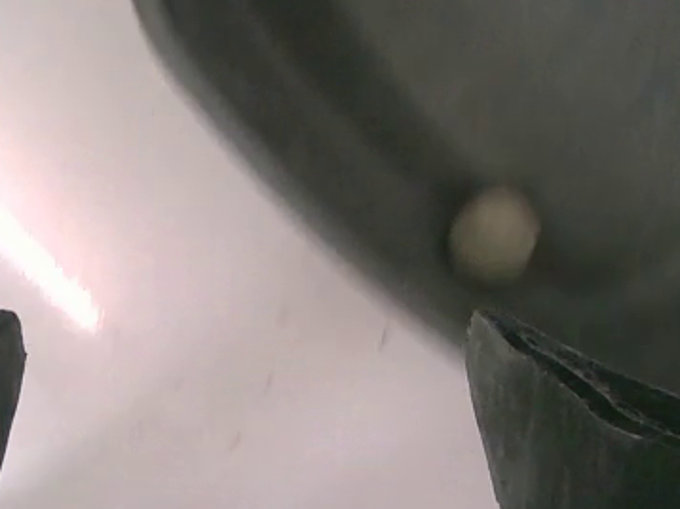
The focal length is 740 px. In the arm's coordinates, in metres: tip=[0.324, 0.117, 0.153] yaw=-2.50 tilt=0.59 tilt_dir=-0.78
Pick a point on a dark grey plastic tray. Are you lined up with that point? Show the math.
Dark grey plastic tray: at (589, 10)
Where the gripper would land: (279, 170)
Offset right in the picture: about 0.107 m
Offset up in the picture: about 0.058 m
Picture right, in the arm's axes = (cos(yaw), sin(yaw)) = (cos(-2.50), sin(-2.50)) = (-0.801, -0.598)
Picture up, in the arm's axes = (-sin(yaw), cos(yaw)) = (0.598, -0.801)
Move = offset right * picture right + offset up * picture up = 0.107 * (-0.801, -0.598) + 0.058 * (0.598, -0.801) = (-0.051, -0.110) m
Goal = tip + move = (0.324, 0.117) + (-0.051, -0.110) = (0.273, 0.007) m
Distance to move = sqrt((-0.051)^2 + (-0.110)^2) = 0.121 m
Lined up (within 0.02 m)? 0.121 >= 0.02, so no
